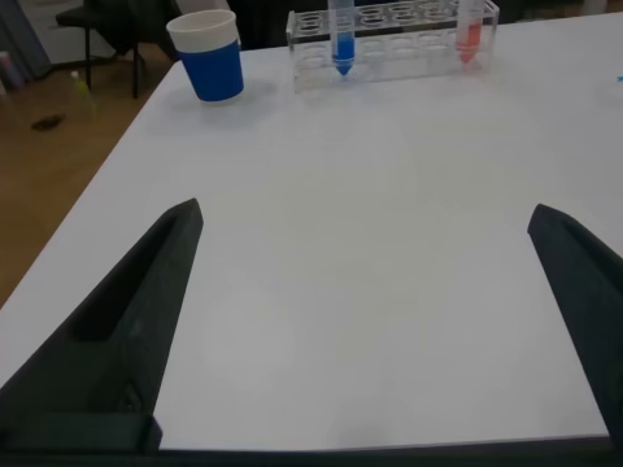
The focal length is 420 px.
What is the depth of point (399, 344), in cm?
25.0
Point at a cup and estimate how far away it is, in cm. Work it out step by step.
Position in the image: (201, 31)
Opposite edges: (182, 60), (239, 52)
Apparent size = sqrt((239 - 182)**2 + (60 - 52)**2) = 58 px
Real size ~ 6.3 cm
Distance = focal length * real size / apparent size = 420 * 6.3 / 58 = 45.6 cm
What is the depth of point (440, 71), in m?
0.511
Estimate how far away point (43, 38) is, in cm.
265.7
